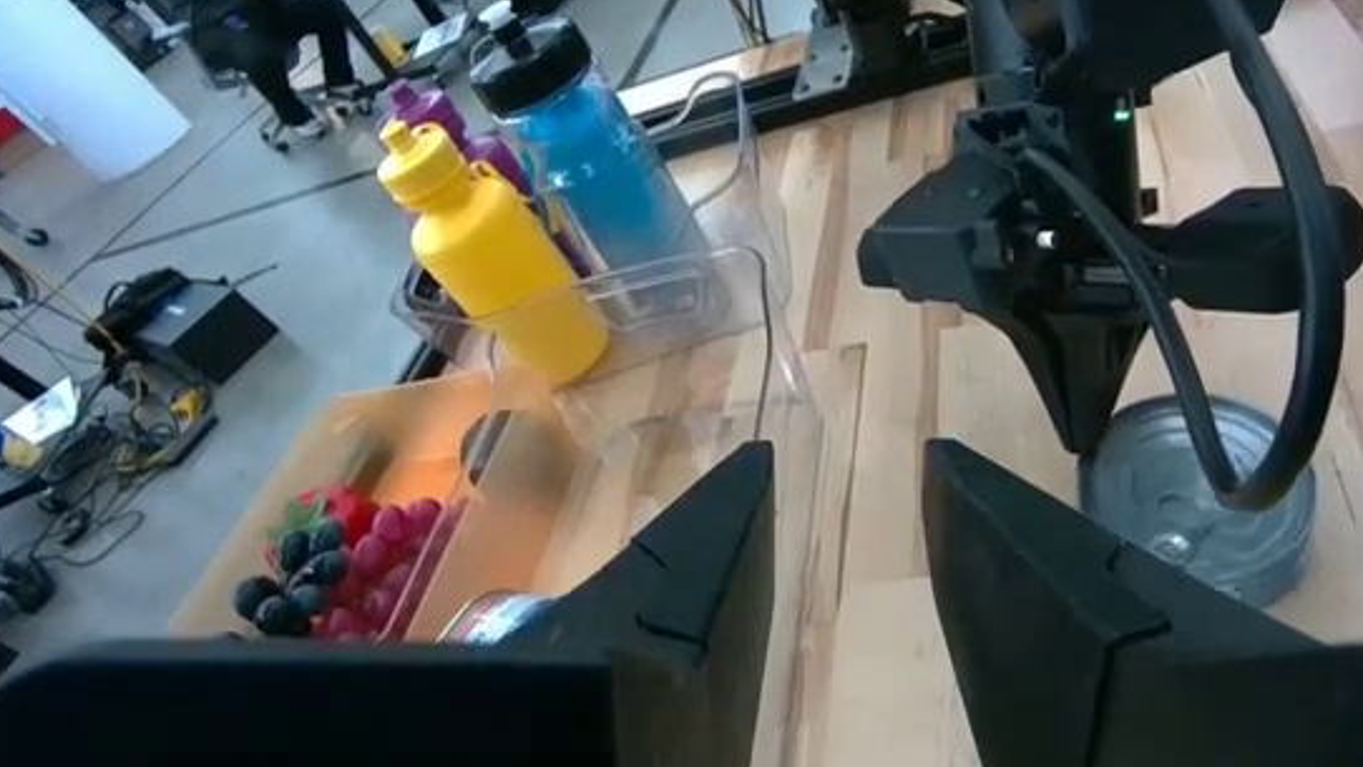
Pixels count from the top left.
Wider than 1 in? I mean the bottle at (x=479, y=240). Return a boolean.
true
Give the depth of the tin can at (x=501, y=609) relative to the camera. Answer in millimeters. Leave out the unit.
338
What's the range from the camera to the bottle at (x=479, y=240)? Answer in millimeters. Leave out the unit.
489
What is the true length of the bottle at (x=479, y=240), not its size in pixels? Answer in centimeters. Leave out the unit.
19.3
